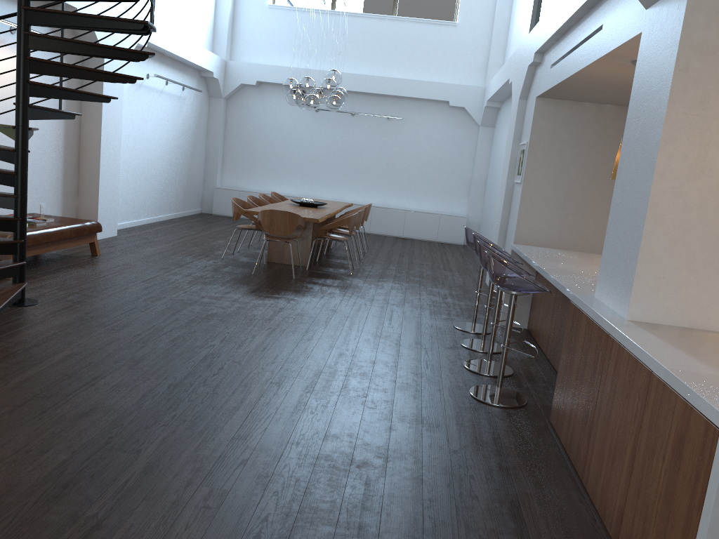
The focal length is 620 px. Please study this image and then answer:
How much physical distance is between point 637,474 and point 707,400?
621 mm

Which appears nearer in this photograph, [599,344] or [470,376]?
[599,344]

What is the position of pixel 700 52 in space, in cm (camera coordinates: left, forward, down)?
(-165, 301, -105)

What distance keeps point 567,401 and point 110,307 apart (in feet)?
12.9

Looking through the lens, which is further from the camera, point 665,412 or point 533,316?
point 533,316

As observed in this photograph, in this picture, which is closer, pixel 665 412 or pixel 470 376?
pixel 665 412

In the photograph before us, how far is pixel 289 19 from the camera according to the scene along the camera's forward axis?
13.5 metres

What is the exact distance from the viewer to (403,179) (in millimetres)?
13799

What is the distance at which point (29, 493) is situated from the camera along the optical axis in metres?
2.60

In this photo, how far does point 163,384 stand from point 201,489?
1295 millimetres

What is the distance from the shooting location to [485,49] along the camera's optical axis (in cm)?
1321

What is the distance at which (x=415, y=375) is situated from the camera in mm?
4626

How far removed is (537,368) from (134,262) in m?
4.97

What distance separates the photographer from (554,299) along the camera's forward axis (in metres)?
5.49

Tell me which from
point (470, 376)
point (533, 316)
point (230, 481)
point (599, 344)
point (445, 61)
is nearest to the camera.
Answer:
point (230, 481)

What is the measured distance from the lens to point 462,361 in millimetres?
5106

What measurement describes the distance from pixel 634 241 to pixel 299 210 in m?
5.94

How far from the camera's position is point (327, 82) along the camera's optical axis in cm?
828

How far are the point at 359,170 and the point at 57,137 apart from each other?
22.8ft

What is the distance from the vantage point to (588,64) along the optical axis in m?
5.10

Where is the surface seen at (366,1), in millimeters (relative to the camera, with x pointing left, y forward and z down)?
(-161, 13613, -5856)

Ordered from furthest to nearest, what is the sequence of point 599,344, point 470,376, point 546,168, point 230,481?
point 546,168
point 470,376
point 599,344
point 230,481

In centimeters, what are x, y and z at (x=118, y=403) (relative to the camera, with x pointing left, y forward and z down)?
(138, 357, 77)
